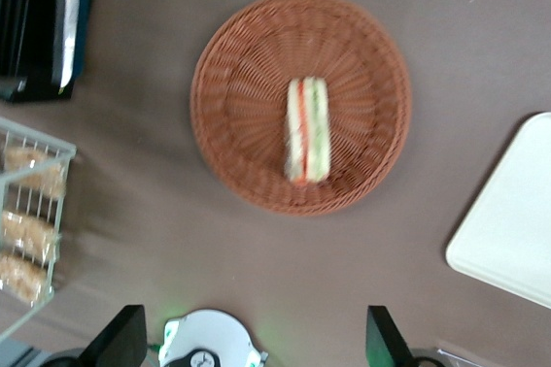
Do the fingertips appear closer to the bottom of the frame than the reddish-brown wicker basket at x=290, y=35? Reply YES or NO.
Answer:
YES
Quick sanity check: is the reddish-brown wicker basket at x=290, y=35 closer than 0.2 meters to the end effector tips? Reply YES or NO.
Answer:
NO
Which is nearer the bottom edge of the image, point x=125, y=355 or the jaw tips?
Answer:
point x=125, y=355
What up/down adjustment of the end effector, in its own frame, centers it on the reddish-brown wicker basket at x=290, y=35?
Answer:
0.202 meters up
